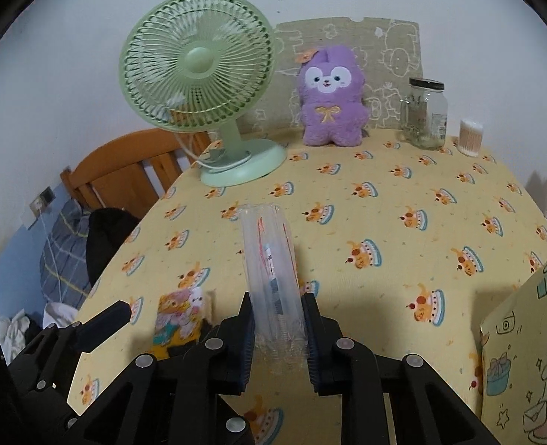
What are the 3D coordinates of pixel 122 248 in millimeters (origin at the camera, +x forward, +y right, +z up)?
(313, -246, -37)

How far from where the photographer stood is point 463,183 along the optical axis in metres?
0.262

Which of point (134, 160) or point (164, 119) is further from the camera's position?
point (134, 160)

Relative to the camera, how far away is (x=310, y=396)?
123 mm

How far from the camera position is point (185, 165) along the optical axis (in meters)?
0.661

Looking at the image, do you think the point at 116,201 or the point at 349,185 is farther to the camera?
the point at 116,201

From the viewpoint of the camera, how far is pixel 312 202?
0.962 feet

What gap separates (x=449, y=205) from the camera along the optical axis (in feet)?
0.768

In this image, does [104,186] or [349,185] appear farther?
[104,186]

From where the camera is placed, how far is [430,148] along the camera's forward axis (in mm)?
357

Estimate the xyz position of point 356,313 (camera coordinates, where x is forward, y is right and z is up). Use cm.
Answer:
(16.7, 6.7, -7.2)

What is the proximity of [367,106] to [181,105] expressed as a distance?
0.400 meters

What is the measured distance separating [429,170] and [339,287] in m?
0.269

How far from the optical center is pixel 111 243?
24.49 inches

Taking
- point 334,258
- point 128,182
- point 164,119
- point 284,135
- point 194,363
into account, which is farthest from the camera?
point 128,182

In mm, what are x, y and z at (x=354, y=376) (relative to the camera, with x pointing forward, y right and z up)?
(55, 25, -46)

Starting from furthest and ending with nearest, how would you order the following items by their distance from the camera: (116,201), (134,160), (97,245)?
1. (116,201)
2. (134,160)
3. (97,245)

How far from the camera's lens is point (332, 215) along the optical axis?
0.266 m

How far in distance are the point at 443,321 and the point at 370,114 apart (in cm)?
47.0

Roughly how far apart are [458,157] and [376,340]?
404 mm

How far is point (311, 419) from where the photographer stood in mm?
110

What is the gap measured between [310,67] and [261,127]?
8.36 inches

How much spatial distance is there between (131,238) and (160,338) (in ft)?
0.759
